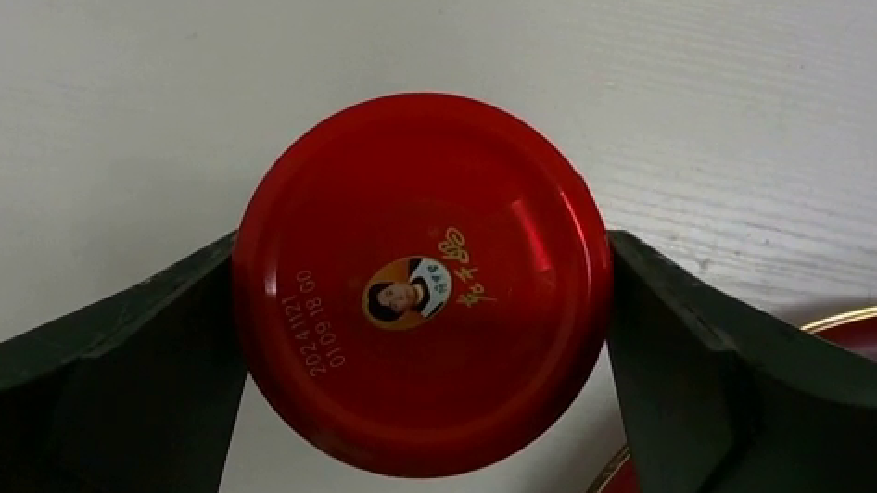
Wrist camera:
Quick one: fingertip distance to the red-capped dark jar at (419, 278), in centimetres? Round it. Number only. 3
